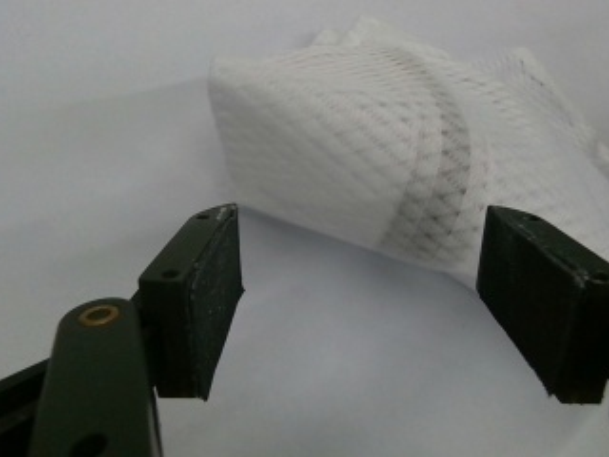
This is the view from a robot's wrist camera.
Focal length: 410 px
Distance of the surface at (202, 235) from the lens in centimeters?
8.6
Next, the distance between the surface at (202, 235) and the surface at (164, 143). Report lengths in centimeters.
10.6
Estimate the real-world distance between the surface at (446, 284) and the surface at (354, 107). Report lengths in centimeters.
9.6
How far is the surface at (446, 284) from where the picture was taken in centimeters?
19.1
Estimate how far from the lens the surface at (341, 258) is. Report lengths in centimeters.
18.0
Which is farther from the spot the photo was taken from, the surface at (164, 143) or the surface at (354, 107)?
surface at (164, 143)
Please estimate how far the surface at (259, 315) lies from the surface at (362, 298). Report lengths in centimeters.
4.5
